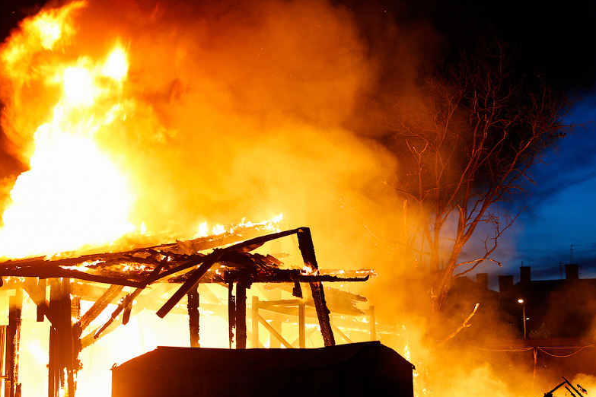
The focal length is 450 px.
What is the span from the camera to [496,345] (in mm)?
20330

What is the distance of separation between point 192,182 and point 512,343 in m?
16.6

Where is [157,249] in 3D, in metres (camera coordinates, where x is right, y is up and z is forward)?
(-2.07, -0.76, 6.71)

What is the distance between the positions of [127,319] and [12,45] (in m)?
11.8

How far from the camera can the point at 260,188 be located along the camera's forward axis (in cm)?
2238

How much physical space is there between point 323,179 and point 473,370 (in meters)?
11.1

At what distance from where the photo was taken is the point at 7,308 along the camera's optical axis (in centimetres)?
962

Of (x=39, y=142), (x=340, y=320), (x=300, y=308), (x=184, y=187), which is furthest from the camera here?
(x=184, y=187)

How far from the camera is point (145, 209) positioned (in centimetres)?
2171

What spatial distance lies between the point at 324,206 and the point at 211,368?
18.0 m

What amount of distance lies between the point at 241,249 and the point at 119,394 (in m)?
2.47

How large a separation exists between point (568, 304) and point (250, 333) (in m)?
26.8

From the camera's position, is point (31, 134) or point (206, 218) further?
point (206, 218)

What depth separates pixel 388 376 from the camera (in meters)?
5.68

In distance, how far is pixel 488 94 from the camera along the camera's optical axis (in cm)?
1806

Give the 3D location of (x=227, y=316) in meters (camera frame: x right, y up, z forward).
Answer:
(-1.82, -3.05, 11.73)

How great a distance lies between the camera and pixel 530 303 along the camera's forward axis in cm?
3629

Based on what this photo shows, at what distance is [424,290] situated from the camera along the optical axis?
19.3 metres

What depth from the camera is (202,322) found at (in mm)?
16748

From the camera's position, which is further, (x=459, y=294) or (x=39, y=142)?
(x=459, y=294)

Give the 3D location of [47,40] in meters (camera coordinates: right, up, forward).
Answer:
(-7.11, 4.48, 12.98)

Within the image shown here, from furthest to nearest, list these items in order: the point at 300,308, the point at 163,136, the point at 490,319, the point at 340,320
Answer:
the point at 490,319, the point at 163,136, the point at 340,320, the point at 300,308
